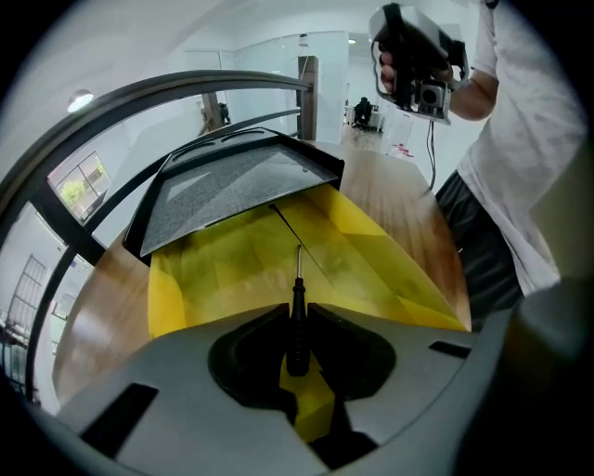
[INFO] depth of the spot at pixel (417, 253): 0.146 m
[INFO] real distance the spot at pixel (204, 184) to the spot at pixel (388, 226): 0.242 m
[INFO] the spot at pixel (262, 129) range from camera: 0.233 m
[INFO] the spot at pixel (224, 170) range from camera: 0.156 m
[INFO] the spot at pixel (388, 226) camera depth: 0.175 m
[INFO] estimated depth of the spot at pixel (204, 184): 0.141 m
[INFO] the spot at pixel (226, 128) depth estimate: 0.417 m
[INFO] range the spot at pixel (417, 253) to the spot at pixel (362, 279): 0.089 m
